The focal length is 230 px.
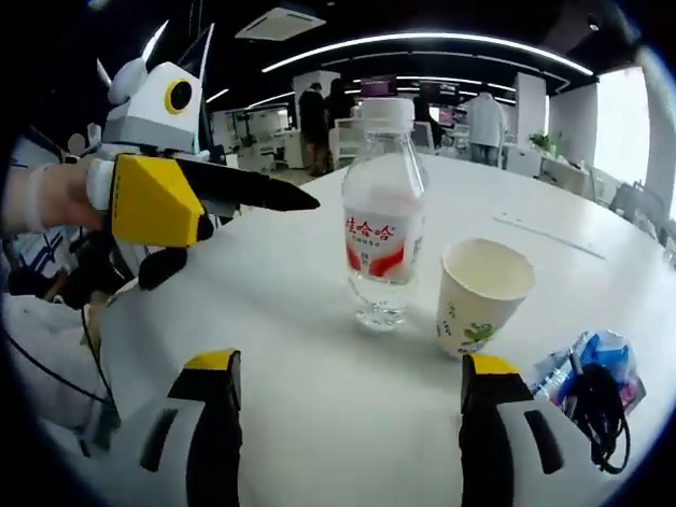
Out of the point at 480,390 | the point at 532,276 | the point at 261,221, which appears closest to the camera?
the point at 480,390

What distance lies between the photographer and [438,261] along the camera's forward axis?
10.34 inches

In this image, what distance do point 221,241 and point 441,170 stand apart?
651 millimetres

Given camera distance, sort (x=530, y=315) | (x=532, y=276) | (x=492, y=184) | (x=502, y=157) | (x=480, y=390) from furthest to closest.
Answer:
(x=502, y=157)
(x=492, y=184)
(x=530, y=315)
(x=532, y=276)
(x=480, y=390)

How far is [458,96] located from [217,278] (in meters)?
3.479

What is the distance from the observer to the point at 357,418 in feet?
0.414

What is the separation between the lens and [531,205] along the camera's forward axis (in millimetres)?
407

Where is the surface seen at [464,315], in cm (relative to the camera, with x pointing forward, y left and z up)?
(12.0, -7.7, -3.8)

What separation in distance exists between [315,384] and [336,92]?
11.208ft

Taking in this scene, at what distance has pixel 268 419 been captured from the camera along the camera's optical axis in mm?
127

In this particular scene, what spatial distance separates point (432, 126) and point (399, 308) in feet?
8.543

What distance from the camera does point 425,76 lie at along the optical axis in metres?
3.696

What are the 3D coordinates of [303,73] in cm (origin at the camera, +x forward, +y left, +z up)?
(423.8, 91.8, 439.3)

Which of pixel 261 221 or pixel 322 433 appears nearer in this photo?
pixel 322 433

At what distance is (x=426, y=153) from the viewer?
2.212 m

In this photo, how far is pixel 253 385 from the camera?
150 mm

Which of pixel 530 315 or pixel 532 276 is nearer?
pixel 532 276

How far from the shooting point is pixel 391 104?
104 millimetres

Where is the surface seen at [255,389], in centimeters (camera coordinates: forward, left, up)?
(14.8, 6.6, -10.6)

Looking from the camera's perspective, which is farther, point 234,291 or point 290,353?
point 234,291

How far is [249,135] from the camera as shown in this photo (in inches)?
183.74

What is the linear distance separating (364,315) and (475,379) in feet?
0.390

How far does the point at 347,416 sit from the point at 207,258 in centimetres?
29.6
